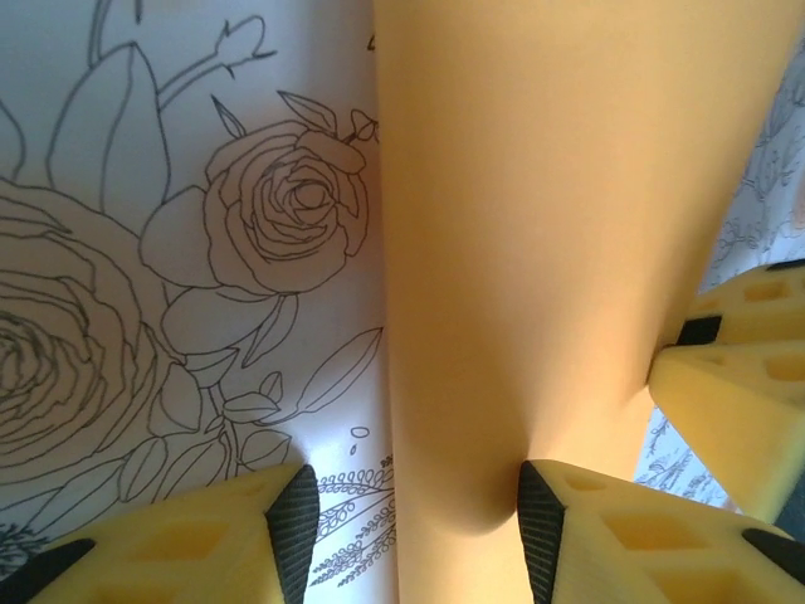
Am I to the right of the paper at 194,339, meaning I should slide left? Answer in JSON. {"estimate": true}
